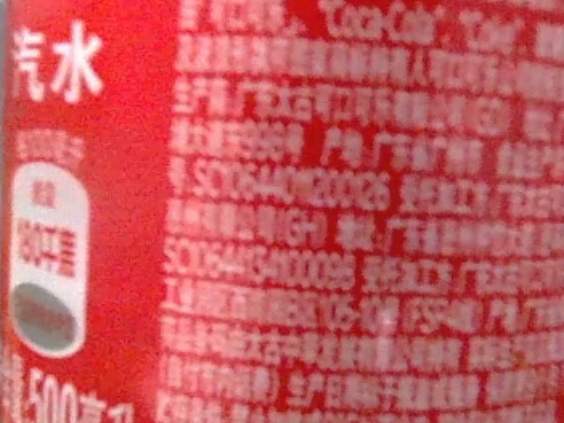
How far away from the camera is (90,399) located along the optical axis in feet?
0.171

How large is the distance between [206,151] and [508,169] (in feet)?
0.075

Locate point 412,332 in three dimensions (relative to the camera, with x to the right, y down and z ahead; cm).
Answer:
(1.0, 0.9, 4.7)

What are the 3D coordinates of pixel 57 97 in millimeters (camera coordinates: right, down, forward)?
(-18, -9, 52)

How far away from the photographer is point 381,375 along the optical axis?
0.047m

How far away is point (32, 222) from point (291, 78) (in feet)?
0.088

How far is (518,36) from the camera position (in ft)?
0.154

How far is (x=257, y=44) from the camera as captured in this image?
4.5 cm

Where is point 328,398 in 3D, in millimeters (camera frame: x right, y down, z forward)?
(3, 14, 47)

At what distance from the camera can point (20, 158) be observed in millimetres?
57

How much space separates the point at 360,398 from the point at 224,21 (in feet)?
0.096

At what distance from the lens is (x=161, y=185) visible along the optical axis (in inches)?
1.87

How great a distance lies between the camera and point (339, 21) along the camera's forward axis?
44mm

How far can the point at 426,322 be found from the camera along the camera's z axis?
0.155ft

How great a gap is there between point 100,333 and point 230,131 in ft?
0.065

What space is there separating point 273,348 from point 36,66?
31 mm

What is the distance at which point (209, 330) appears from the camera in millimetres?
47
